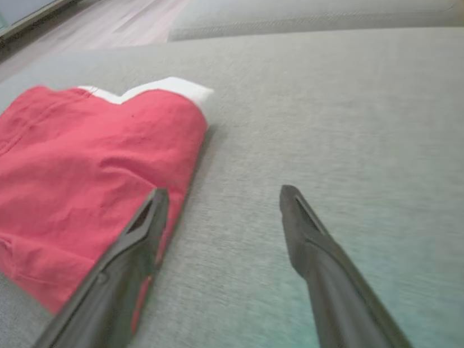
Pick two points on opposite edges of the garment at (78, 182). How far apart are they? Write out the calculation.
Real span ≈ 15.5 cm
Edge pixels: (13, 281), (144, 85)
Span in pixels = √((144 − 13)² + (281 − 85)²) = 236 px
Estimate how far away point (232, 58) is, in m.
0.31
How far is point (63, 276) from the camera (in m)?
0.14
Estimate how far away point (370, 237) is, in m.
0.14
